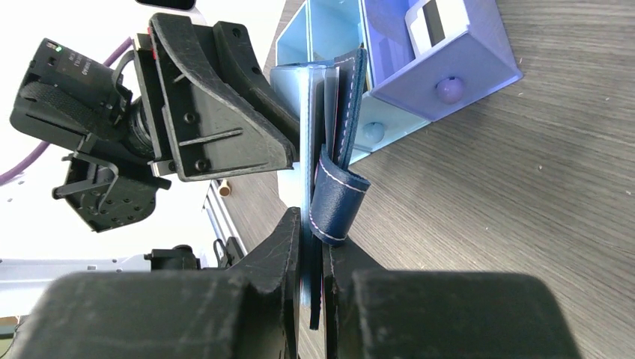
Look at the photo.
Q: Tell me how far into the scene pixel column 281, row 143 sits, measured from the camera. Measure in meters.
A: Approx. 0.160 meters.
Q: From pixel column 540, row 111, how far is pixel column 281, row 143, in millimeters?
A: Approx. 173 millimeters.
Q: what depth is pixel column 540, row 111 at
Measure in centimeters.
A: Approx. 21.0 centimeters.
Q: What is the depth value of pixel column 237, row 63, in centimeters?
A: Approx. 20.0 centimeters.
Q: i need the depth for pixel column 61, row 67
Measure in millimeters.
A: Approx. 220 millimeters.
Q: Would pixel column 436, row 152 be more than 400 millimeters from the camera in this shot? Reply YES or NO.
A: NO.
